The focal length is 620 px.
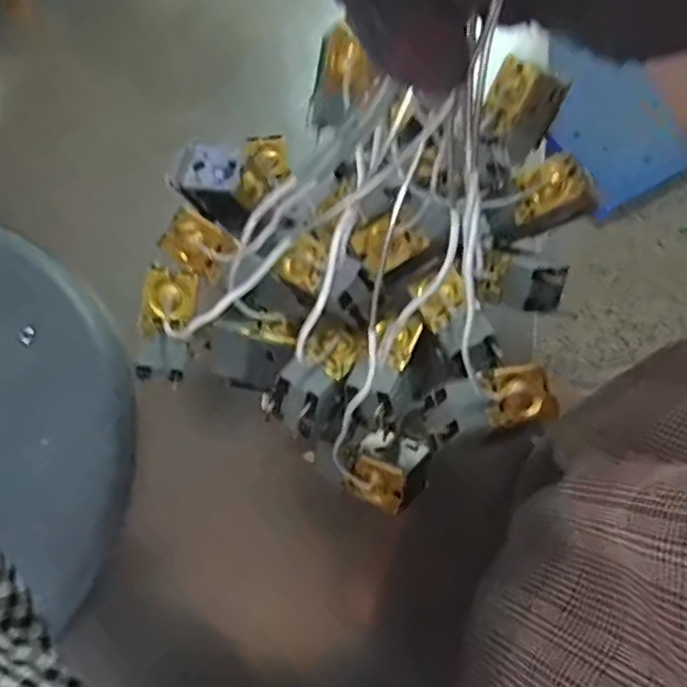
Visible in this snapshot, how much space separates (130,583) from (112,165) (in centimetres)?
33.8

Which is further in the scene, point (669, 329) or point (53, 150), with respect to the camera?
point (669, 329)

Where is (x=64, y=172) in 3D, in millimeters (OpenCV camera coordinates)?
(-236, -145, 520)

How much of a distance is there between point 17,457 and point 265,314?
0.175 m

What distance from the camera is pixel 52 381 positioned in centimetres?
36.9

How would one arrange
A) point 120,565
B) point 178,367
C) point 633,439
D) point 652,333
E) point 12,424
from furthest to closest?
point 652,333 → point 120,565 → point 12,424 → point 178,367 → point 633,439

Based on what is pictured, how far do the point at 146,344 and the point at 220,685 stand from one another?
28.7cm

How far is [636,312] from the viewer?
4.636 feet

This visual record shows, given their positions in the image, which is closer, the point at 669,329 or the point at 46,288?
the point at 46,288

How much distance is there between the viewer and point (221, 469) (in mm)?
481

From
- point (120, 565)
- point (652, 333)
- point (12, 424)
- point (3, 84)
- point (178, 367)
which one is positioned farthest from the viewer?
point (652, 333)

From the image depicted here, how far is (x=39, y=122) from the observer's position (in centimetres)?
50.7

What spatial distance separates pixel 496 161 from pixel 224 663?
0.381 metres

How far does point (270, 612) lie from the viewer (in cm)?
46.3

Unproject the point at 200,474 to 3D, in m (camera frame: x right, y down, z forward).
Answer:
(-0.110, 0.101, 0.472)

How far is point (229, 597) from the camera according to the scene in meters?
0.455

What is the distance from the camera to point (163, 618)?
0.440 metres

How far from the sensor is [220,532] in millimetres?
469

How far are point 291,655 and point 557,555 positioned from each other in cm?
30.1

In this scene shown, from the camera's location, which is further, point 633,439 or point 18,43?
point 18,43

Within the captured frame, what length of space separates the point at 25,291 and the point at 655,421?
0.349 metres

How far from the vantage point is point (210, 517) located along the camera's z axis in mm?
469

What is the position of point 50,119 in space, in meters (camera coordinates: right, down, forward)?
(-0.242, -0.185, 0.508)
